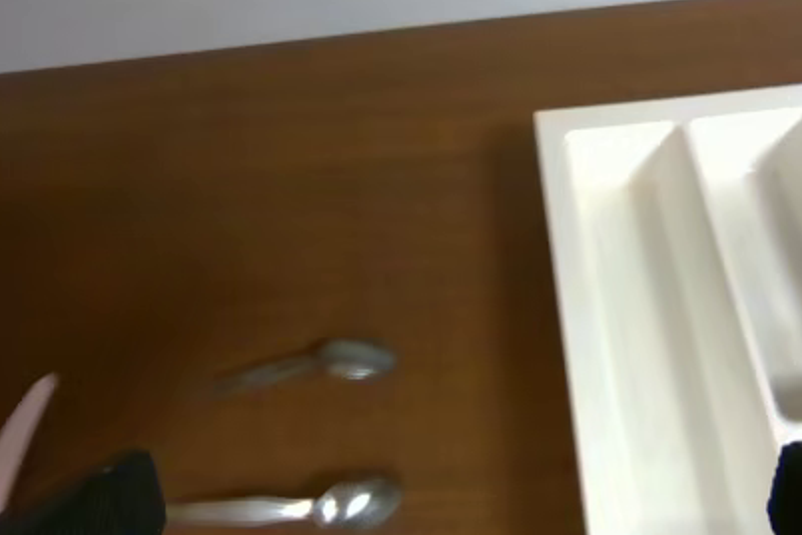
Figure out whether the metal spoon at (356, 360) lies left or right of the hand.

left

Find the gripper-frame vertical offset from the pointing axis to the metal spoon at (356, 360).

down by 15.8 cm

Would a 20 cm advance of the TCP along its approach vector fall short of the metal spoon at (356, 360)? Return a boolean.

true

